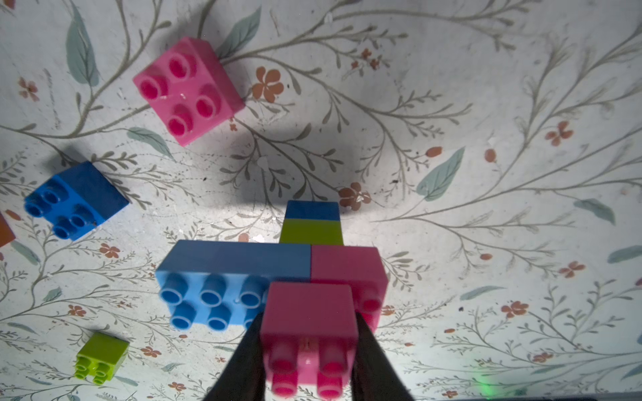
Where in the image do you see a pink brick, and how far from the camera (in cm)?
(310, 313), 7.9 cm

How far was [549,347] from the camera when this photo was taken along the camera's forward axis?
19.8cm

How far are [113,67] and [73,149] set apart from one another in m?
0.06

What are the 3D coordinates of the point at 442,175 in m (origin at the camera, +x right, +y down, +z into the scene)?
(0.076, -0.011, 0.130)

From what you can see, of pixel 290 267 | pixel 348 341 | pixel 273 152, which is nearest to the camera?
pixel 348 341

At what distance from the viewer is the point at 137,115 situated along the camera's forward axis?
0.397ft

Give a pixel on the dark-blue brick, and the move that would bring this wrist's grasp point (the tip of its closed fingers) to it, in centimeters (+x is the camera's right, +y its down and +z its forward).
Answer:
(74, 201), offset (-13.2, -4.8, 2.9)

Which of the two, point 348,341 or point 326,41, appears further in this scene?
point 326,41

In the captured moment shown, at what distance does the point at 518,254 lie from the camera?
15.4cm

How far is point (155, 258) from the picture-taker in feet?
0.55

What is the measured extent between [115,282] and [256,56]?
19.6 cm

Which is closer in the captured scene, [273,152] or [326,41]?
[326,41]

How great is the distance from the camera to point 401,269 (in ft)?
0.54

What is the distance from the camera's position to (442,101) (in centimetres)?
11.3

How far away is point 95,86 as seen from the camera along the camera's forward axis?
0.377 ft

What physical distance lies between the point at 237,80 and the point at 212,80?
19 millimetres

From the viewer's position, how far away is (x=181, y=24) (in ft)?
0.33

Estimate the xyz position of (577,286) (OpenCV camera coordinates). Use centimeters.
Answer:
(19.5, 6.2, 16.5)

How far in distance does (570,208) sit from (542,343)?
135 millimetres
